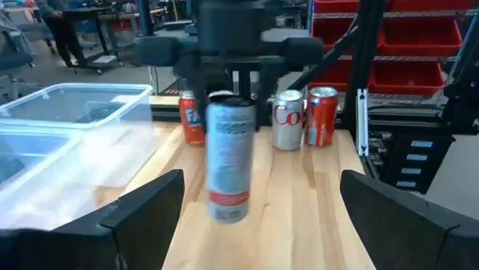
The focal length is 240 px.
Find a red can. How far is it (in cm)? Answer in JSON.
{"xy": [323, 101], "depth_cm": 49.0}
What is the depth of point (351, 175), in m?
0.099
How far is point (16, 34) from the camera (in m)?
3.164
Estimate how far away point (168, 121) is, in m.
0.689
